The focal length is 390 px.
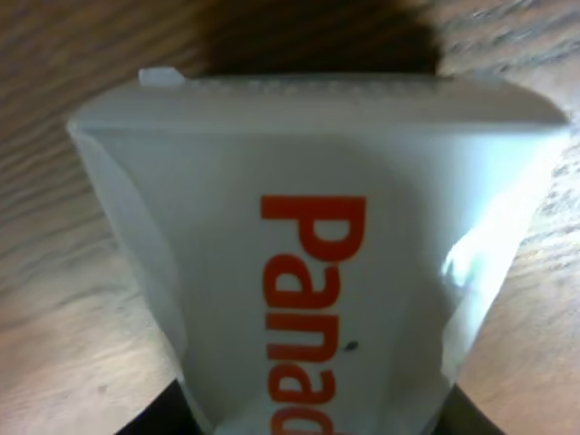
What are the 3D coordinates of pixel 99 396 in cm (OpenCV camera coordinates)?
(-6.1, 5.7, 12.5)

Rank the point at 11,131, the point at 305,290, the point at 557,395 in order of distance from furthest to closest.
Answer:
1. the point at 557,395
2. the point at 11,131
3. the point at 305,290

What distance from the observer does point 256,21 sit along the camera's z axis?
62mm

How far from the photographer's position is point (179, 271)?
0.177ft

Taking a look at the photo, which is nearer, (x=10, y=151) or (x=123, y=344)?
(x=10, y=151)

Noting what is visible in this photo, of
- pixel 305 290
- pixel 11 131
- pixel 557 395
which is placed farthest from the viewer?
pixel 557 395

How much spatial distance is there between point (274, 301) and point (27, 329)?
0.092 meters

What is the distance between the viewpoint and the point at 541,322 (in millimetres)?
94

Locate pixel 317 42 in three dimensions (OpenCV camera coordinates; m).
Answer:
(0.004, -0.028, 0.063)

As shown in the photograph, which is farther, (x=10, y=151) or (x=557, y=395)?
(x=557, y=395)

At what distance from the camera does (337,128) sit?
45 millimetres

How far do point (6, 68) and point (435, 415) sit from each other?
0.093m

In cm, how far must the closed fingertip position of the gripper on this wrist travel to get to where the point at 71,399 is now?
8.3

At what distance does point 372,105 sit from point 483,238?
22mm

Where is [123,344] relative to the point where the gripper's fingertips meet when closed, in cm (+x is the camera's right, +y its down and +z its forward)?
(-4.8, 0.1, 1.5)

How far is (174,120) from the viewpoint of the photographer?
0.047 meters

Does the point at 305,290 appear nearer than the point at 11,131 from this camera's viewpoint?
Yes

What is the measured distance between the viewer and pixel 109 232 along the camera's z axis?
0.289 ft

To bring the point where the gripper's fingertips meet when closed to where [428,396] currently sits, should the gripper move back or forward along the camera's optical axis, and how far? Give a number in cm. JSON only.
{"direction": "back", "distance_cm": 3.2}

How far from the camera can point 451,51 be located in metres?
0.063

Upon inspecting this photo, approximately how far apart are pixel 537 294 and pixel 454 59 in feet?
0.192

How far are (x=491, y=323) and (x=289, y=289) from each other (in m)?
0.067

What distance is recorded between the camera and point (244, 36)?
0.208 feet

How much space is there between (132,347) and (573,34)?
4.75 inches

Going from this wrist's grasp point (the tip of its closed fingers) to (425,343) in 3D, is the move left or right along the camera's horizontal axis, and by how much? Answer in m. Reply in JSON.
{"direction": "right", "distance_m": 0.018}

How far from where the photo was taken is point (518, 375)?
0.344ft

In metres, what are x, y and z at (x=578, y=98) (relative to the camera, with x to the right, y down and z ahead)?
(0.049, -0.020, 0.065)
